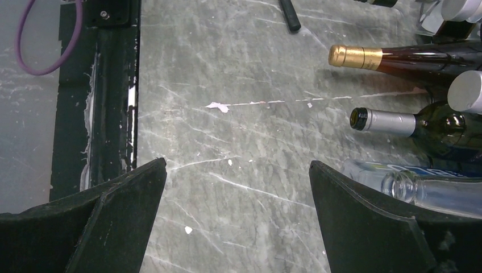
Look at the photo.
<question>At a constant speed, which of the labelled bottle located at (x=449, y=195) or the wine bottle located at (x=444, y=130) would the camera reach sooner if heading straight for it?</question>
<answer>the labelled bottle</answer>
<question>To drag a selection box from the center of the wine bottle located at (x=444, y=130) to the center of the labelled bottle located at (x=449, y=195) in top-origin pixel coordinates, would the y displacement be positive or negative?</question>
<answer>positive</answer>
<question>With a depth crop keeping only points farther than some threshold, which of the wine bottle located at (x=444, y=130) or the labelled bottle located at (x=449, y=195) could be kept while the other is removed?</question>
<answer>the wine bottle</answer>
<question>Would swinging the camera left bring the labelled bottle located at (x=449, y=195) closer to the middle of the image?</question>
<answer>no</answer>
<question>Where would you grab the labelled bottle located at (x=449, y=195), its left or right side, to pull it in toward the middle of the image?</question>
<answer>left</answer>
